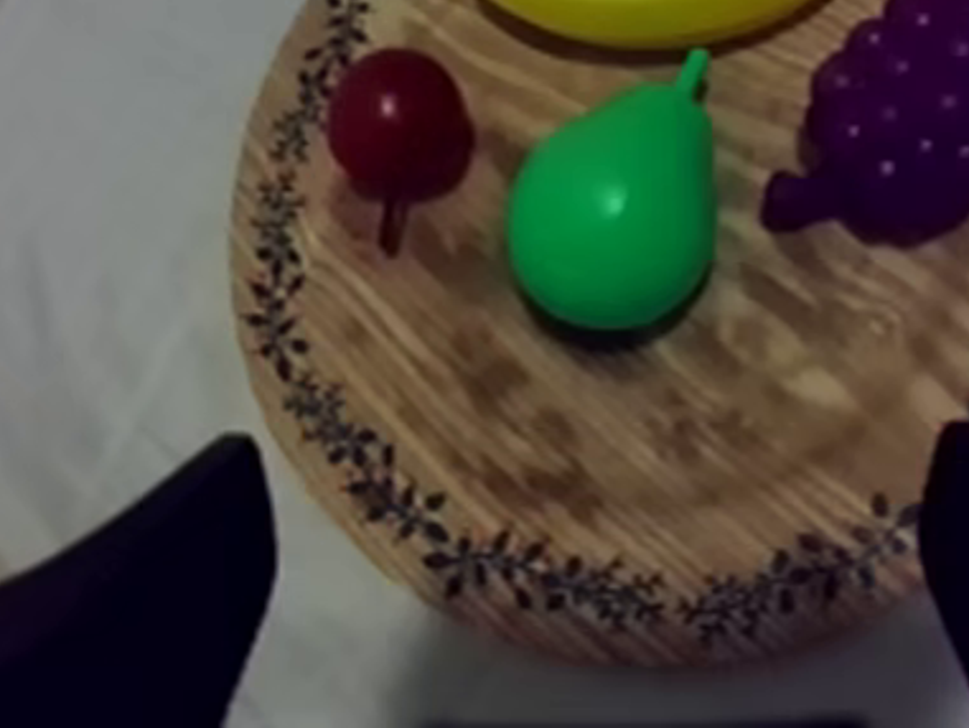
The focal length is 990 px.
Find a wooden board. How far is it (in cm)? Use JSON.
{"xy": [751, 436], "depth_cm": 31.8}
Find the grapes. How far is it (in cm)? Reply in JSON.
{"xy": [944, 77], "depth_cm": 27.8}
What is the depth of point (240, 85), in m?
0.406
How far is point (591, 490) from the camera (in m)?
0.323
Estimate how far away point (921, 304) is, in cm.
31.4
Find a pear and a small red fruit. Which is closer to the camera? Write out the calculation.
Pear: at (616, 217), depth ≈ 28.6 cm
Small red fruit: at (403, 123), depth ≈ 32.9 cm
Comparison: 28.6 < 32.9
Answer: pear
